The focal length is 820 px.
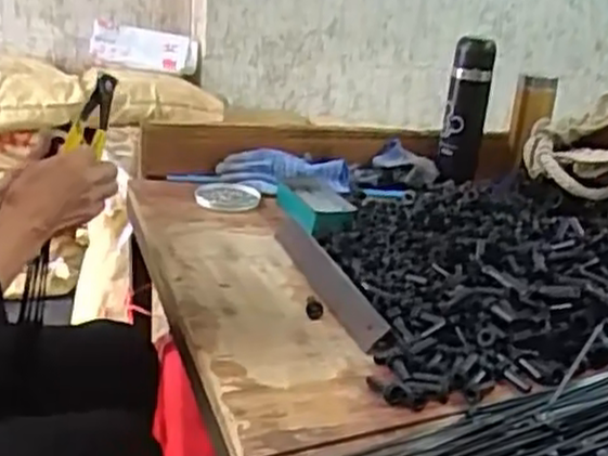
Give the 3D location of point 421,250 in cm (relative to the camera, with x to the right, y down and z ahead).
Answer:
(13.5, 2.6, 94.2)

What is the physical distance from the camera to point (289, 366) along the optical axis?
0.740 m

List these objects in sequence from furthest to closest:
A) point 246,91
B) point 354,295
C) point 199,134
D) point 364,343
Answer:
point 246,91 > point 199,134 > point 354,295 > point 364,343

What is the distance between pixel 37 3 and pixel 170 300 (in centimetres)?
199.4

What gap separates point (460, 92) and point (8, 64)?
5.359 feet

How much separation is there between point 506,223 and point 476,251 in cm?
9.3

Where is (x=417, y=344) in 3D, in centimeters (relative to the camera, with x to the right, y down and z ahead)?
(10.8, 11.1, 76.6)

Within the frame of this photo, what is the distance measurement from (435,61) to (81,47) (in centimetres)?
118.7

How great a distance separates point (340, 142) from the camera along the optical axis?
1.265 metres

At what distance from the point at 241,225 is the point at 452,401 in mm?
454

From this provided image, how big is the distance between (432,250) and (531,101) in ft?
1.537

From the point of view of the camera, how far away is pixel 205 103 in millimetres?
2342

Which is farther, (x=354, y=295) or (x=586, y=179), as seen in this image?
(x=586, y=179)

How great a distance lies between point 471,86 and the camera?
1.239m

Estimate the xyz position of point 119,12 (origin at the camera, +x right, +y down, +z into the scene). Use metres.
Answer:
(-0.606, -0.709, 2.769)

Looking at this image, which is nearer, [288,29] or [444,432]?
[444,432]

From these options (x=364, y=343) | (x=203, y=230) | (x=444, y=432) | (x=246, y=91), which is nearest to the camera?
(x=444, y=432)

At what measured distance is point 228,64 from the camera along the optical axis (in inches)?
106.00

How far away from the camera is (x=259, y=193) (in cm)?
116.3

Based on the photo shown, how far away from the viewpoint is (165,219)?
41.02 inches

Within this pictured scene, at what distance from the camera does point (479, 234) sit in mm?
969

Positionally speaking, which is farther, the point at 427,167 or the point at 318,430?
the point at 427,167

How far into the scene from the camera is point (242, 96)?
2623 millimetres
